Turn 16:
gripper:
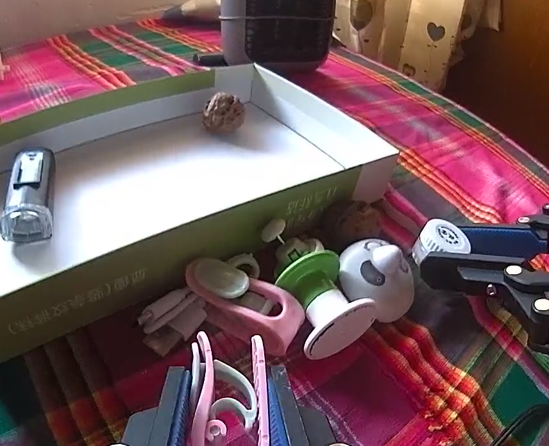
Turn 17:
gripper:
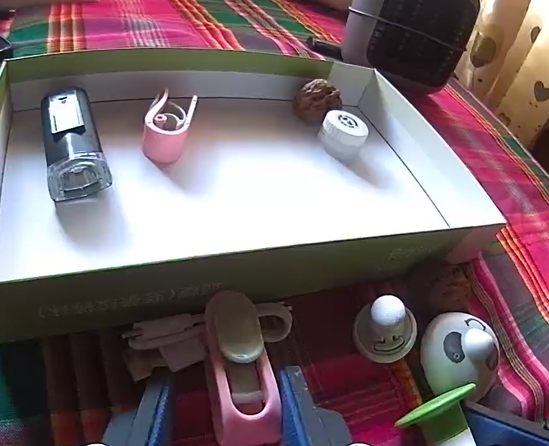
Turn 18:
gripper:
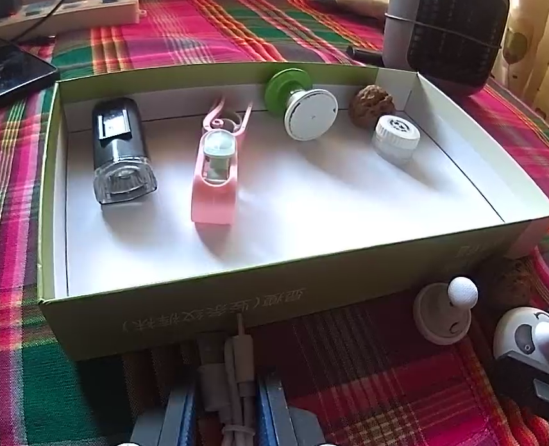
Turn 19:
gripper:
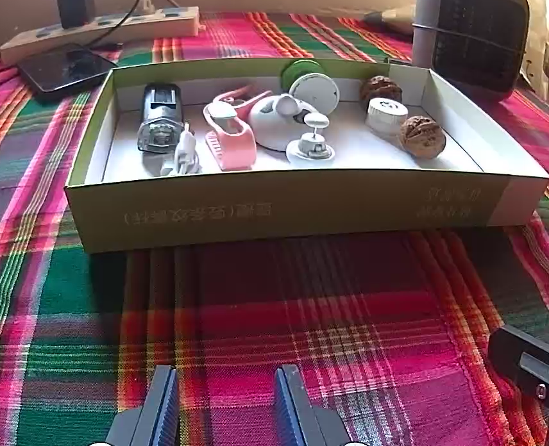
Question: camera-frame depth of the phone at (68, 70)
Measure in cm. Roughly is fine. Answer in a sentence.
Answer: From the lens, the phone at (68, 70) is about 31 cm away.

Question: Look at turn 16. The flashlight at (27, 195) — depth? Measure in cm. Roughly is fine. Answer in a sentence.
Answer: The z-distance from the camera to the flashlight at (27, 195) is 17 cm.

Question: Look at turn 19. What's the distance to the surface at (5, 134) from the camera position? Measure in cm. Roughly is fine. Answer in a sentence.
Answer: The photo places the surface at (5, 134) at a depth of 24 cm.

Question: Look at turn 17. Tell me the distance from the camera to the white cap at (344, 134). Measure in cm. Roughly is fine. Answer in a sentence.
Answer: The white cap at (344, 134) appears at a camera distance of 22 cm.

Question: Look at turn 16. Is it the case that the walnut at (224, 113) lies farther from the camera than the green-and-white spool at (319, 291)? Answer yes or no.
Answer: Yes

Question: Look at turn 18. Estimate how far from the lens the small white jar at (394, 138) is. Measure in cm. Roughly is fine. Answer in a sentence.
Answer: As far as I can tell, the small white jar at (394, 138) is 22 cm from the camera.

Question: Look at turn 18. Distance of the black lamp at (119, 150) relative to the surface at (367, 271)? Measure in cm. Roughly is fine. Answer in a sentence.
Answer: From the surface at (367, 271) to the black lamp at (119, 150) it is 11 cm.

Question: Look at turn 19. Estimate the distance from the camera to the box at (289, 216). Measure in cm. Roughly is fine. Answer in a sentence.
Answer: The camera sees the box at (289, 216) at a depth of 16 cm.

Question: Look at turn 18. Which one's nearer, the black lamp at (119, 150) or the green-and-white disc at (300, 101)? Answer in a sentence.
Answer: Looking at the black lamp at (119, 150) and the green-and-white disc at (300, 101), the camera sits closer to the black lamp.

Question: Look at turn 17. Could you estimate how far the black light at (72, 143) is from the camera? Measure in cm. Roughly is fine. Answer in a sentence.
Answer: From where the picture was taken, the black light at (72, 143) is about 15 cm away.

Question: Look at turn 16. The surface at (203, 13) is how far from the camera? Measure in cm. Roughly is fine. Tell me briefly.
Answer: The depth of the surface at (203, 13) is 51 cm.

